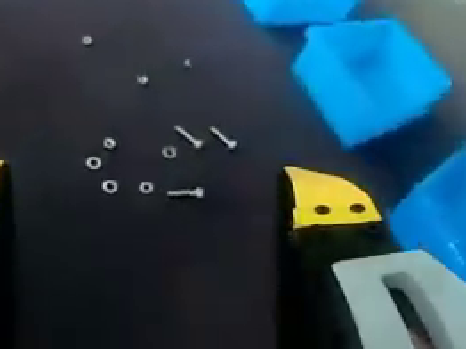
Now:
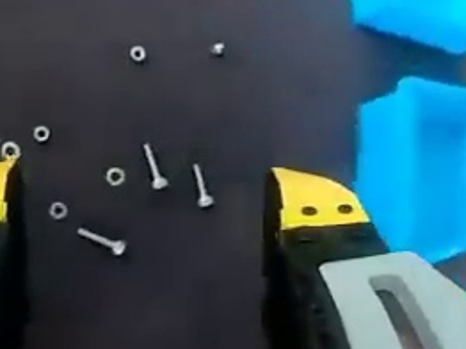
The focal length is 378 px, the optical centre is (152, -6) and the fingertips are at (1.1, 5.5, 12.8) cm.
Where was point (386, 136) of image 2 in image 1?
[320, 69]
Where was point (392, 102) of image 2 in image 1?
[310, 48]
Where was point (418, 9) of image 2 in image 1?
out of view
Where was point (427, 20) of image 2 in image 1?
[306, 0]
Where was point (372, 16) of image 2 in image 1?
[270, 16]
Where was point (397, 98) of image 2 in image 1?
[312, 44]
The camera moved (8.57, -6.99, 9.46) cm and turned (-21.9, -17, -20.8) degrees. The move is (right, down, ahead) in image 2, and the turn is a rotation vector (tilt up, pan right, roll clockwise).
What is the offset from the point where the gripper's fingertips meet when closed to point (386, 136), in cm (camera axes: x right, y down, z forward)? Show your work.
In image 1: (320, 69)
Lens distortion: too large to triangulate
Estimated depth: about 19.5 cm
Right of the camera: about 14.9 cm
Down from the camera: about 9.0 cm
Offset = (right, down, depth) - fingertips = (14.9, 9.0, 19.5) - (1.1, 5.5, 12.8) = (13.8, 3.5, 6.7) cm
Between the fingers? no
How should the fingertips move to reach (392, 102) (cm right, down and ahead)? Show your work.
In image 1: (310, 48)
Lens distortion: too large to triangulate
Estimated depth: about 20.1 cm
Right of the camera: about 15.4 cm
Down from the camera: about 7.0 cm
Offset = (right, down, depth) - fingertips = (15.4, 7.0, 20.1) - (1.1, 5.5, 12.8) = (14.3, 1.5, 7.3) cm
Between the fingers? no
